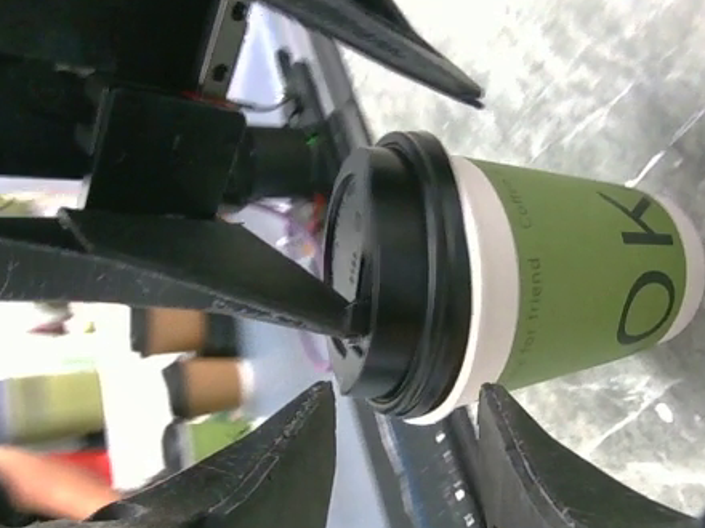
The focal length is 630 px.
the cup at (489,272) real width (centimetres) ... 7.1
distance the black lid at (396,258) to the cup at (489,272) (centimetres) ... 2.5
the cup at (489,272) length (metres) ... 0.122
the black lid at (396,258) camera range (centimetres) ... 16.5
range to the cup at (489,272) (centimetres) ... 16.3
